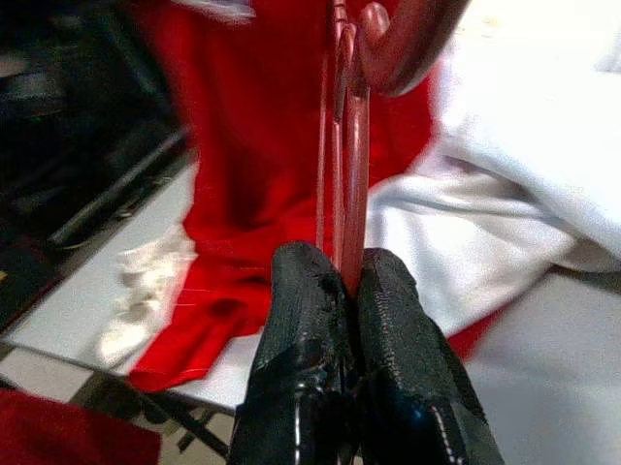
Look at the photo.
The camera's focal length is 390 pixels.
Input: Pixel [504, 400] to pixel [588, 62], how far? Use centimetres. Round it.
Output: 17 centimetres.
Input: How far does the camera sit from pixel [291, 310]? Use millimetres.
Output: 68 millimetres.
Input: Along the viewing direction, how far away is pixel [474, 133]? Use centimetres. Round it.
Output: 17 centimetres.
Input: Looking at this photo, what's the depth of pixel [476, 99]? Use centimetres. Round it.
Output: 18 centimetres.
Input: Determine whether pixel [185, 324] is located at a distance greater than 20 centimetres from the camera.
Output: Yep.
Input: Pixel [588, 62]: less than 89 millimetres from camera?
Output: Nope.
